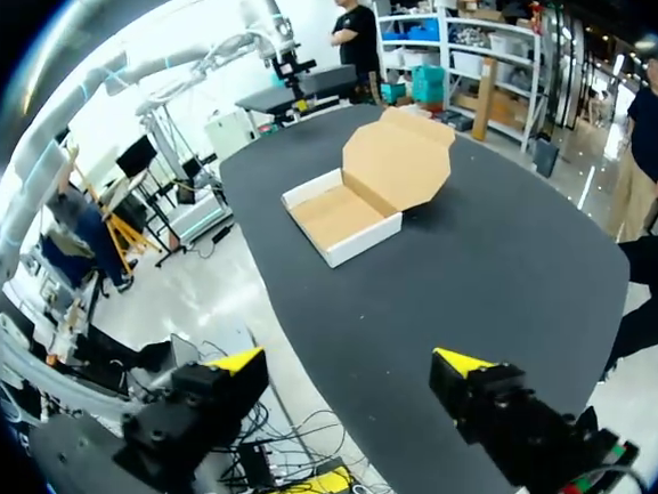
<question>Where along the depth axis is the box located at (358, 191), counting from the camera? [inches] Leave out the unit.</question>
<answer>18.9</answer>
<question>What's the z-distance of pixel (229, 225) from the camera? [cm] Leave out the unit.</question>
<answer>181.5</answer>
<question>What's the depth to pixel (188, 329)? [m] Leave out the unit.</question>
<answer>1.272</answer>
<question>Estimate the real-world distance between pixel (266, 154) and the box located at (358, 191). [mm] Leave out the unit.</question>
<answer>442</answer>
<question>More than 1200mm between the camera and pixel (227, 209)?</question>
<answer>Yes</answer>
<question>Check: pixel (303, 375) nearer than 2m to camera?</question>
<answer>Yes</answer>
